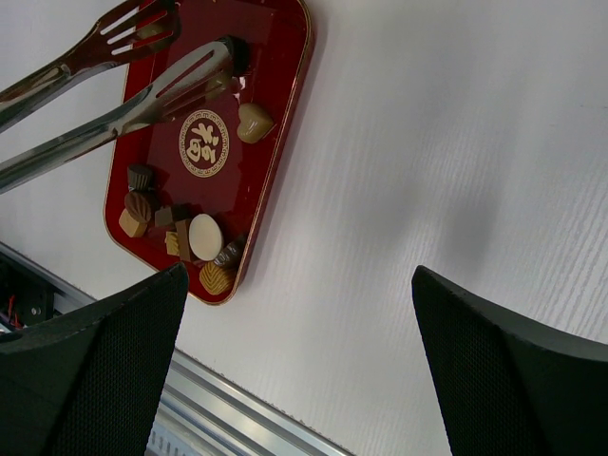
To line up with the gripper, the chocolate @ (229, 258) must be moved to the right in this image.
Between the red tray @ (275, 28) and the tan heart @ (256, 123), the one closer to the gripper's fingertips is the tan heart.
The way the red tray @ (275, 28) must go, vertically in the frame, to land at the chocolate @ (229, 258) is down.
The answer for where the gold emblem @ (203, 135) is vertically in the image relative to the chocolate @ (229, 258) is up.
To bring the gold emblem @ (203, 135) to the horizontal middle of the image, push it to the right.
